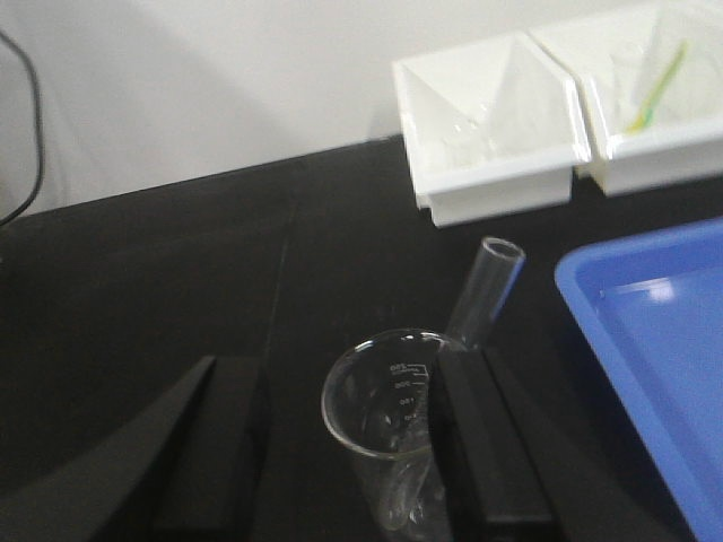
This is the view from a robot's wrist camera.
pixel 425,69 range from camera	65.4 cm
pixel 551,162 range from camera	47.2 cm
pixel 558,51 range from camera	56.6 cm
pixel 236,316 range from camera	50.4 cm
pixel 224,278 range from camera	56.6 cm
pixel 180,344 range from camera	49.2 cm
